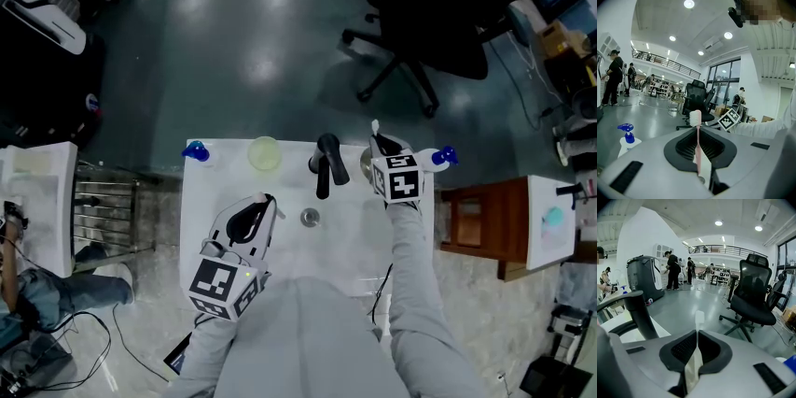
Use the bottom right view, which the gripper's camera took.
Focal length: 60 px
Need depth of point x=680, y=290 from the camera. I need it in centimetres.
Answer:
around 227.3 cm
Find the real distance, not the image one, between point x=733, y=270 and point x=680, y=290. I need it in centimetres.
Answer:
around 555.3 cm
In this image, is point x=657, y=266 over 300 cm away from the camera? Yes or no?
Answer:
no
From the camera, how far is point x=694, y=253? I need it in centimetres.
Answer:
around 481.8 cm
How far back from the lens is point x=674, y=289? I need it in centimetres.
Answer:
around 226.7 cm
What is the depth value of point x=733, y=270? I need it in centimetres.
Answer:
around 493.9 cm
